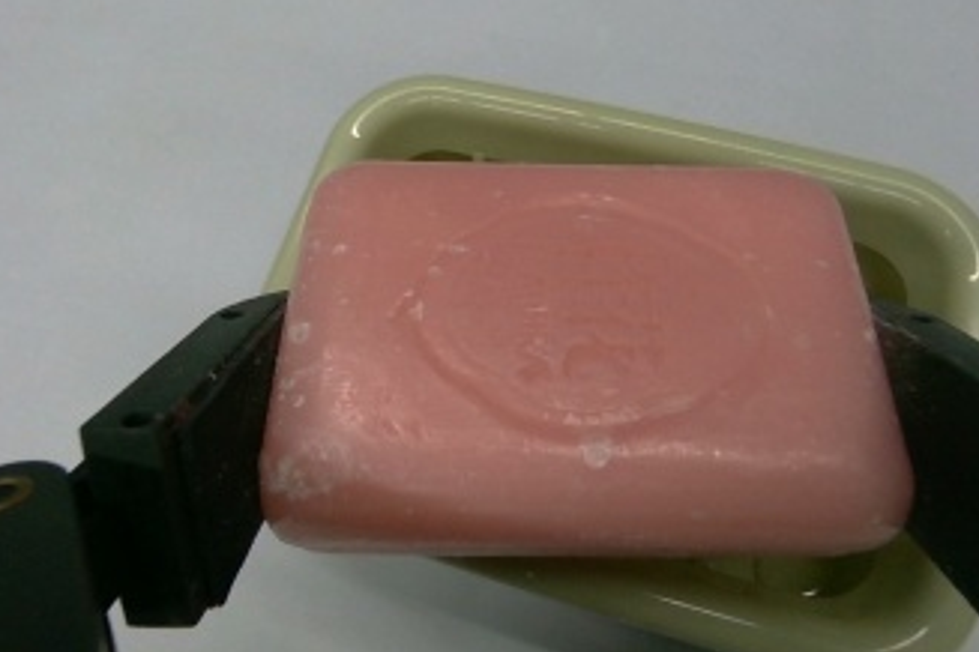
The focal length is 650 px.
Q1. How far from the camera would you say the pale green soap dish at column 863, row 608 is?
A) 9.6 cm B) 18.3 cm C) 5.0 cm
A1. A

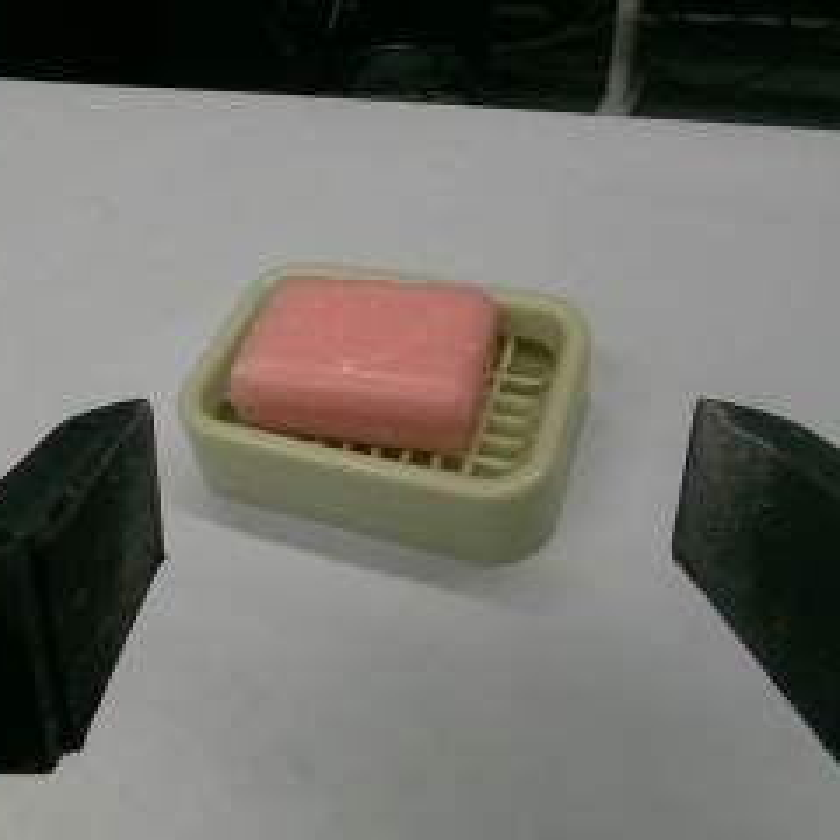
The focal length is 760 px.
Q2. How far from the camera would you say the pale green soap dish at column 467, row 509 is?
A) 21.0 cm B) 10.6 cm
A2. A

